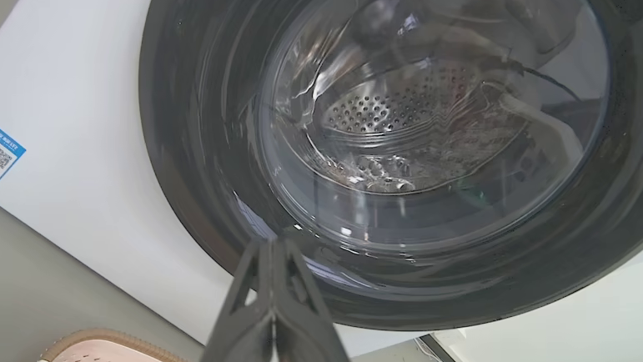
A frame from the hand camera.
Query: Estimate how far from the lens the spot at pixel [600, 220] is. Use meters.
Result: 0.387 meters
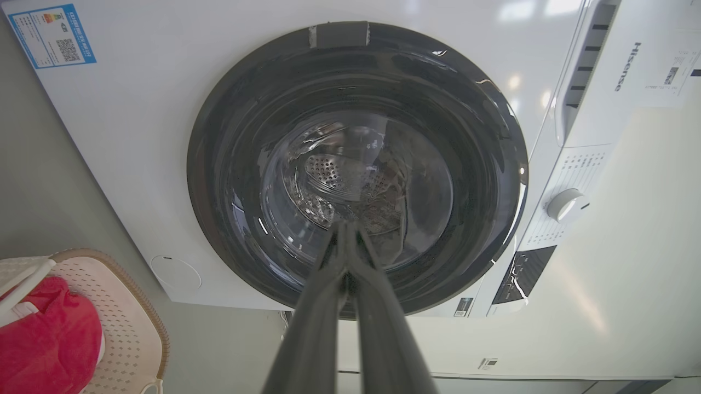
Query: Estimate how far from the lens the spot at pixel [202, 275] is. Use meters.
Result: 0.539 meters
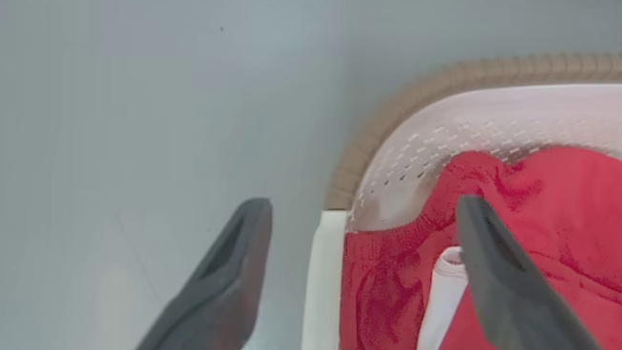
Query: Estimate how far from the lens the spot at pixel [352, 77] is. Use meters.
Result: 0.278 meters
